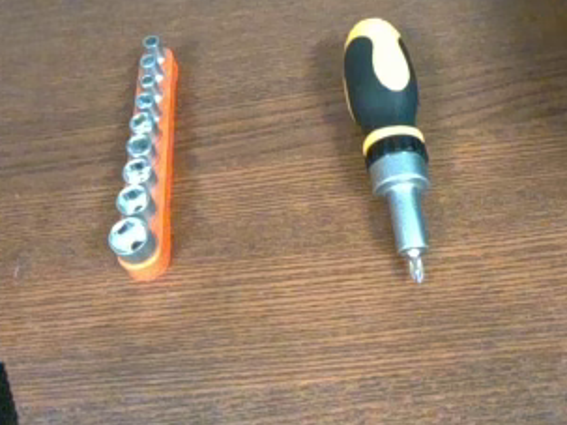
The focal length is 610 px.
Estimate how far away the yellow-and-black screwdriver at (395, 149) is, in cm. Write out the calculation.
Real span ~ 2.2 cm
Endpoints: (366, 157), (422, 143)
Span in pixels = sqrt((422 - 366)**2 + (157 - 143)**2) = 58 px
Depth = focal length * real span / span in pixels = 610 * 2.2 / 58 = 23.1 cm
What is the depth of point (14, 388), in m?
0.222
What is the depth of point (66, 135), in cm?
28.9
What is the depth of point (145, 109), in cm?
26.7
